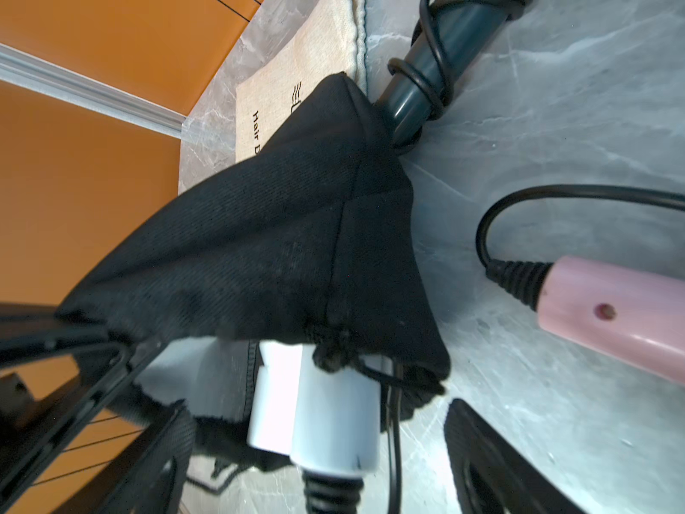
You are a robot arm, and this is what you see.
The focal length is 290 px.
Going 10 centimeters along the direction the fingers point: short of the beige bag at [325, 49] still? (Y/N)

Y

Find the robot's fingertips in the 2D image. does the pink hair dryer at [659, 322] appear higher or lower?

higher

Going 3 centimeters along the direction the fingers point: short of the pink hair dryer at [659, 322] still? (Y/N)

N

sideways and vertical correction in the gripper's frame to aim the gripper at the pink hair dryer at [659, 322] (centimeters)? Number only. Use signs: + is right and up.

(+11.2, +2.6)

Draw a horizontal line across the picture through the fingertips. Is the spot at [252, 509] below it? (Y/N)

Y

